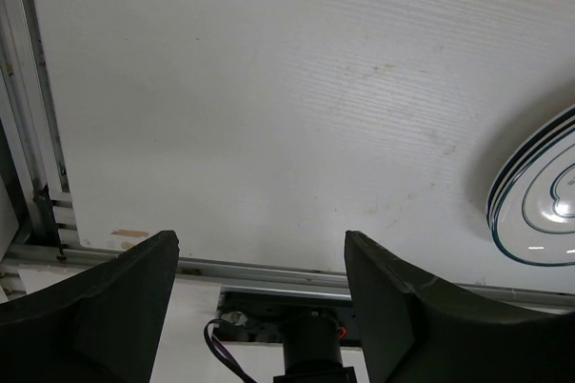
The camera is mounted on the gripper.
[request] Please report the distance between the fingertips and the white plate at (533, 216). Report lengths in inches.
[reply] 11.1
